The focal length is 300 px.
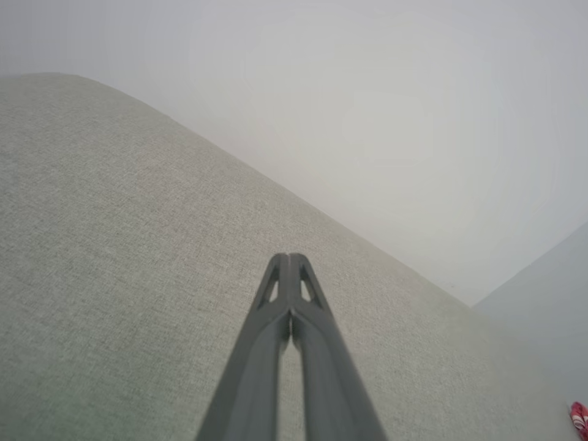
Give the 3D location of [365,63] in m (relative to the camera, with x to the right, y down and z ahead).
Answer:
(0.130, -0.285, 0.527)

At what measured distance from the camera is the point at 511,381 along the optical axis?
40.9 cm

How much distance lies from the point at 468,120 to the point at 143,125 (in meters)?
0.570

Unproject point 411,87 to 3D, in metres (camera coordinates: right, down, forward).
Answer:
(0.218, -0.247, 0.540)

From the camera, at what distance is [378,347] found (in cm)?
29.8

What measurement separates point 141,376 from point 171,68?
0.582m

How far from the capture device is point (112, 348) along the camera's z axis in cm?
17.5

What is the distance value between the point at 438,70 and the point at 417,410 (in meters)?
0.529

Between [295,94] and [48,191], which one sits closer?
[48,191]

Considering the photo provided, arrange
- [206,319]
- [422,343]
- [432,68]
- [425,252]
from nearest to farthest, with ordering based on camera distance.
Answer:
[206,319] → [422,343] → [432,68] → [425,252]

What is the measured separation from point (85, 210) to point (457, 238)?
0.753 metres

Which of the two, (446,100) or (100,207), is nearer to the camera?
(100,207)

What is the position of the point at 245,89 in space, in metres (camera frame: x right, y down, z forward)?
(-0.096, -0.260, 0.583)

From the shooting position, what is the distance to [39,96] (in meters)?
0.322

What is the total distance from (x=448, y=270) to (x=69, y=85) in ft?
2.838

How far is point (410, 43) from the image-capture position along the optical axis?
502 millimetres

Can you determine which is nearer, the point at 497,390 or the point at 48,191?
the point at 48,191

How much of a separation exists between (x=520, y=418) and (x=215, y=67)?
2.372ft

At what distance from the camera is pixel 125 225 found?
0.795ft

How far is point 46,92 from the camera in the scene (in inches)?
13.20

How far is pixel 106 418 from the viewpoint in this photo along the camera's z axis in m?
0.152

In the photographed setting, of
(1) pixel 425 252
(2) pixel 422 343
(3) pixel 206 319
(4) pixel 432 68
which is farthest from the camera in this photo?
(1) pixel 425 252

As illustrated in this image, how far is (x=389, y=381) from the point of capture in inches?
10.81
